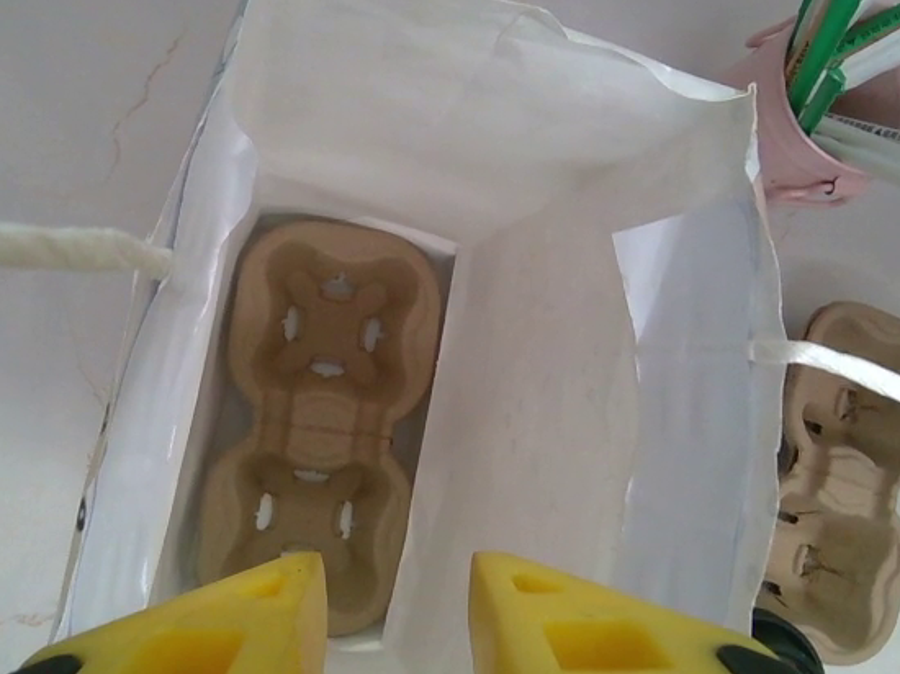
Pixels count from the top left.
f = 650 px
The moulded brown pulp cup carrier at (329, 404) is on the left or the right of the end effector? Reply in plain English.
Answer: Hmm, left.
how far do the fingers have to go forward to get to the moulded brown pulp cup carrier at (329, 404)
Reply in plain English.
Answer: Something like 21.8 cm.
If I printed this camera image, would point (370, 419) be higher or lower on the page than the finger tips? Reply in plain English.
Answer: Point (370, 419) is higher in the camera image.
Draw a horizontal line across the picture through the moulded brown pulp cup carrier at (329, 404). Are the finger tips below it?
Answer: Yes.
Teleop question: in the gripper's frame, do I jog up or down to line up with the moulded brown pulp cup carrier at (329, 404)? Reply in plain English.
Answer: The gripper should go down.
